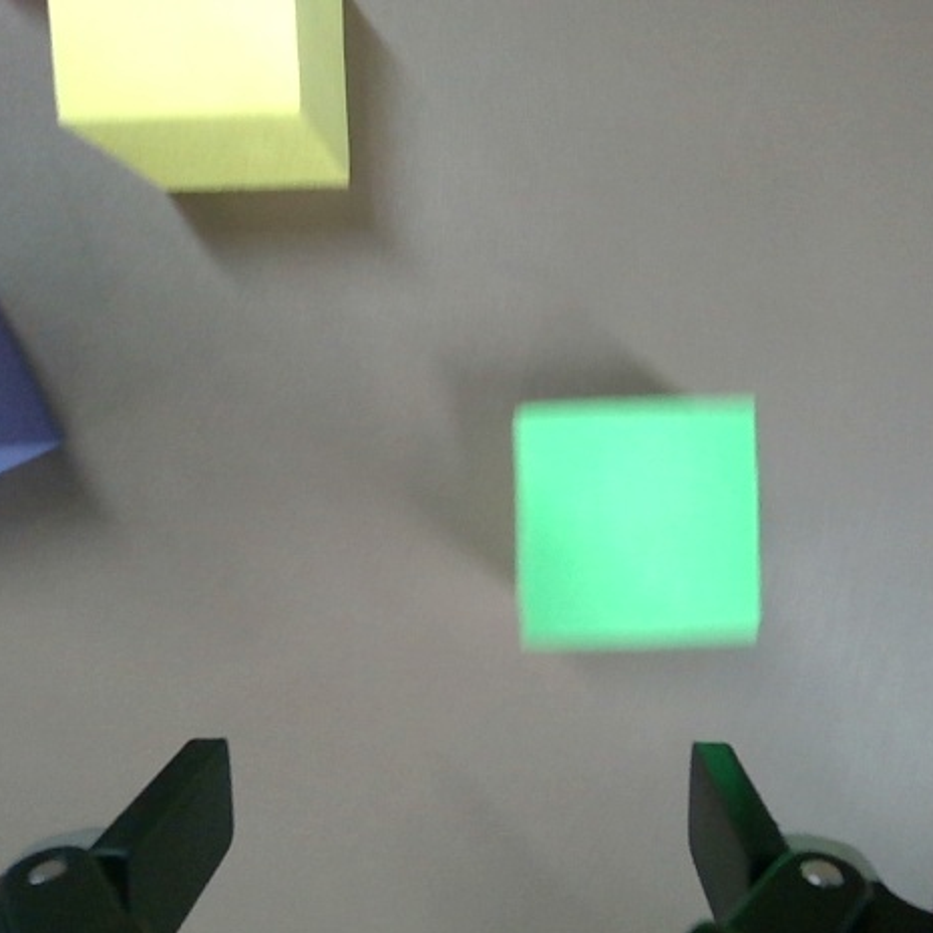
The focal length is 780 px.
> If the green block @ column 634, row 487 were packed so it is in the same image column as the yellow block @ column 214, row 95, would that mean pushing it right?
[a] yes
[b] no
b
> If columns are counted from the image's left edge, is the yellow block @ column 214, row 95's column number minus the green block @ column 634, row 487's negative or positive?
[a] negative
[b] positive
a
